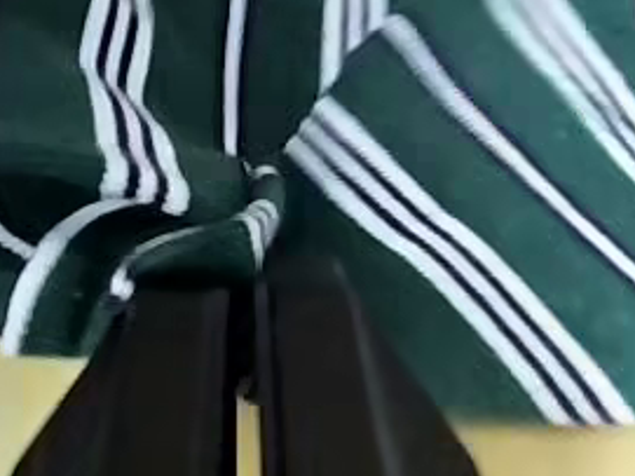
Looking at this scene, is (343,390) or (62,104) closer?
(343,390)

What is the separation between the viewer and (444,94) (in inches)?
5.14

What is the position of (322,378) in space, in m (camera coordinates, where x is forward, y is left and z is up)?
(0.070, 0.000, -0.014)

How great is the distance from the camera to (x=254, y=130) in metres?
0.121

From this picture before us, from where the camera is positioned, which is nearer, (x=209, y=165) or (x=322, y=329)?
(x=322, y=329)

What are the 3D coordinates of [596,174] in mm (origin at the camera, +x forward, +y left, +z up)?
(134, -50, 12)

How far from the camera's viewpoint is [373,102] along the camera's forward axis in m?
0.127

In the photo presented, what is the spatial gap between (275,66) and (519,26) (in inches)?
1.87

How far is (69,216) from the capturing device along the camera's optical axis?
104 mm

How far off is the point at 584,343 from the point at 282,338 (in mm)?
75

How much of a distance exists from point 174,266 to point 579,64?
3.53 inches

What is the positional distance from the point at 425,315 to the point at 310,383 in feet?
0.190

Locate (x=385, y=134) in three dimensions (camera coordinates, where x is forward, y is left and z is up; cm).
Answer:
(12.7, -1.2, 1.8)

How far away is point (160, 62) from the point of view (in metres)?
0.119

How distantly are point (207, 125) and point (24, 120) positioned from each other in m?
0.030

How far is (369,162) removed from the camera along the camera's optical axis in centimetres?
12.6

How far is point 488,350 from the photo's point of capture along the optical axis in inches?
4.97

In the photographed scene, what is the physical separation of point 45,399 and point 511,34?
10.4 centimetres

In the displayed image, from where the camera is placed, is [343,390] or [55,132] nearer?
[343,390]

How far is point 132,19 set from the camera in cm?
11.9

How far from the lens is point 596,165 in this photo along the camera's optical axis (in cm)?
13.4
